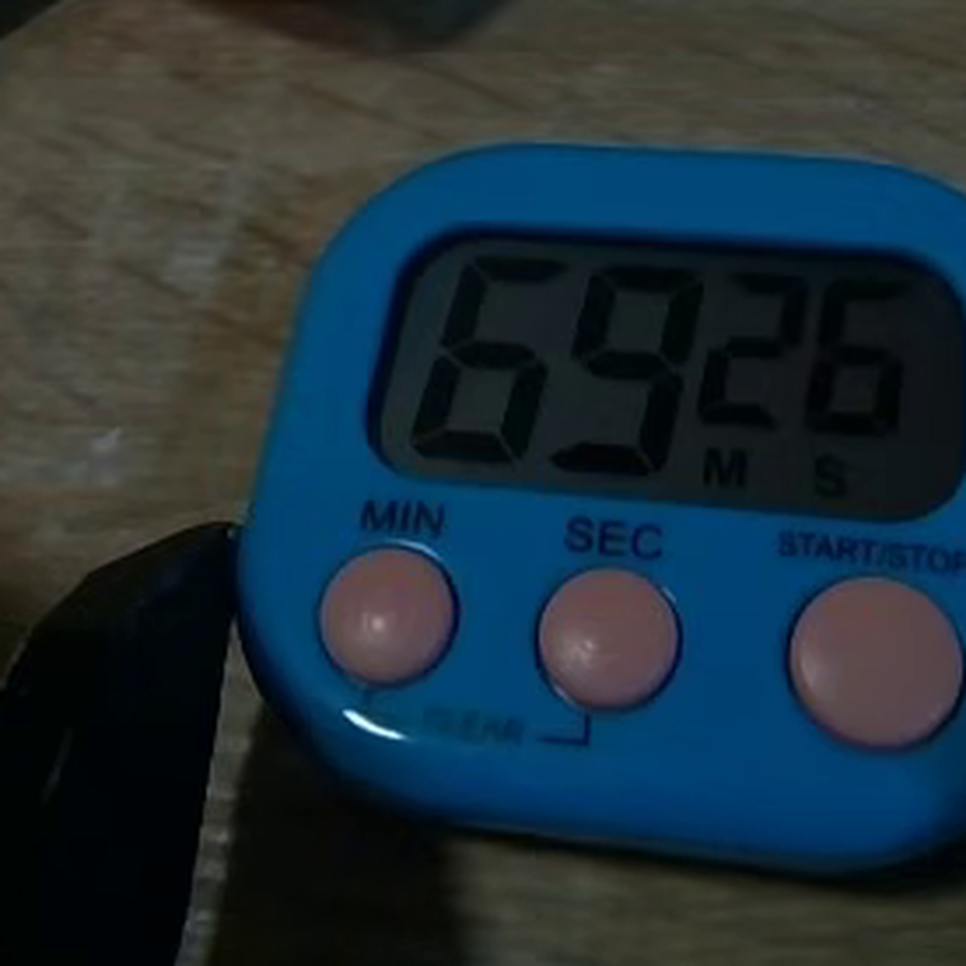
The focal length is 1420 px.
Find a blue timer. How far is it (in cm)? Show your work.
Position in the image: (659, 495)
Edges: (629, 843), (716, 152)
Span in pixels = √((716 - 629)² + (843 - 152)²) = 696 px
True span ≈ 5.8 cm
Depth = focal length × true span / span in pixels = 1420 × 5.8 / 696 = 11.8 cm
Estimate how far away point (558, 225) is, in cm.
12.3
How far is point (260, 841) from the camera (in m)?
0.12
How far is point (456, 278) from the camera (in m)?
0.12
